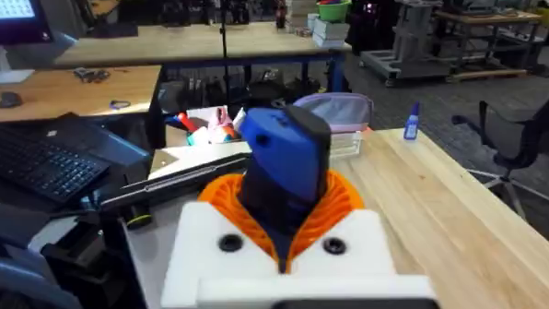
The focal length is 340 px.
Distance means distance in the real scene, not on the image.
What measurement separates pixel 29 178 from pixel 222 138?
497 millimetres

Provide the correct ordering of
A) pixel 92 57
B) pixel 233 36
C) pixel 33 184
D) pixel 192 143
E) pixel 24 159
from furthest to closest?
pixel 233 36
pixel 92 57
pixel 192 143
pixel 24 159
pixel 33 184

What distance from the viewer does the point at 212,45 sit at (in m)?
2.321

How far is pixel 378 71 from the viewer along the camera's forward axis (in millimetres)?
4043

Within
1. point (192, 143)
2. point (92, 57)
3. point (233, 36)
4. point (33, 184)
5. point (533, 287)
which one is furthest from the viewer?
point (233, 36)

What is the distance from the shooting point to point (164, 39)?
2440mm

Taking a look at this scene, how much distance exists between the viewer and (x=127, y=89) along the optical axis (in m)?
1.571

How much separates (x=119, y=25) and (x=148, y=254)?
3.032 metres

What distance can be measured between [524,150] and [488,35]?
373.8 cm

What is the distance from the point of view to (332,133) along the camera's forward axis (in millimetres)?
904

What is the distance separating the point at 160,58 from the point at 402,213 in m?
1.826

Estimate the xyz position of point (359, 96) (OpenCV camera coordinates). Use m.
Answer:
(0.226, -0.154, 0.893)

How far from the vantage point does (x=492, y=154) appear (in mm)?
2546

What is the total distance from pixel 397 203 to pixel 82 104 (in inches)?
51.32

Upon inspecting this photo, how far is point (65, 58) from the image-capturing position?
2.009 m

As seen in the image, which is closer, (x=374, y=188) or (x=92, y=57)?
(x=374, y=188)

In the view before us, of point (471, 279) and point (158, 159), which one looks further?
point (158, 159)

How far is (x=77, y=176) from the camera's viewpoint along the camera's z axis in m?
0.744

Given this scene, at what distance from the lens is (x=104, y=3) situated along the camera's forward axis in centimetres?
406.3

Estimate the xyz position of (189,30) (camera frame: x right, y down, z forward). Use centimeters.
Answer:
(-68.0, -98.7, 268.1)

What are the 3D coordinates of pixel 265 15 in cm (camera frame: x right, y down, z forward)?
(-9.4, -148.6, 357.9)

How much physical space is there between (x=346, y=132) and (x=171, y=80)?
2.353 m
